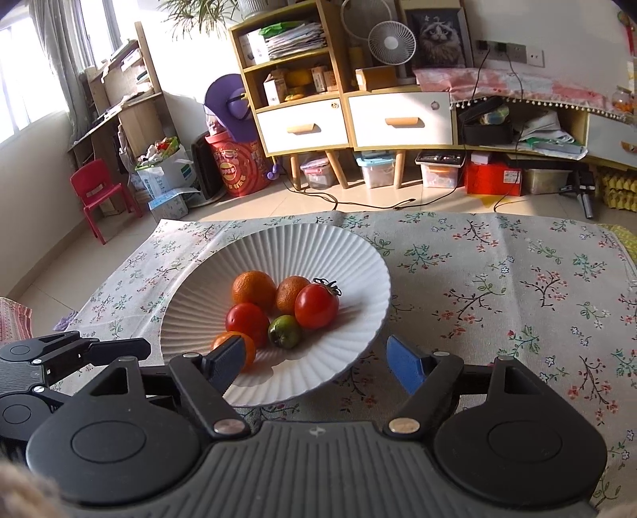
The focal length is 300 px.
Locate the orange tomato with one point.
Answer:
(249, 349)

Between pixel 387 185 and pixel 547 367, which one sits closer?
pixel 547 367

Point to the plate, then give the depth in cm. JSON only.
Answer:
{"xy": [358, 255], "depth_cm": 26.4}

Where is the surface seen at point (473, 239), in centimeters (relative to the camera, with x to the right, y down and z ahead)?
(17.2, -3.4, 28.9)

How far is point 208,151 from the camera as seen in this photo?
127.0 cm

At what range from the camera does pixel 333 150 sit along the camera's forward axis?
1.089m

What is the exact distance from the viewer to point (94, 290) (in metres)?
1.081

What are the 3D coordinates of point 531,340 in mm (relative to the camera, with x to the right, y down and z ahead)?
(168, 54, 181)

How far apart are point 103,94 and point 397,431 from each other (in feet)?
8.590

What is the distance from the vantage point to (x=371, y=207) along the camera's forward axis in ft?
3.381

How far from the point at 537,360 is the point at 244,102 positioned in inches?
50.27

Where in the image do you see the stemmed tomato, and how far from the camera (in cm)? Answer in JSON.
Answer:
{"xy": [317, 305], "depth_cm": 21.9}

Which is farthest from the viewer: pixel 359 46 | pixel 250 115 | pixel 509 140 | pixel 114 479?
pixel 250 115

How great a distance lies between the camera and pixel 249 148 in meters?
1.258

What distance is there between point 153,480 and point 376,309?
0.189 m

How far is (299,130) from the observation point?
1029mm

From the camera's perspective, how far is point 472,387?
76 millimetres

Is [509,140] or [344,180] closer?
[509,140]

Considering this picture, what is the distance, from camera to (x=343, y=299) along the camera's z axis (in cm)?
24.7

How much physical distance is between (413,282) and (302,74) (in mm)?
1095
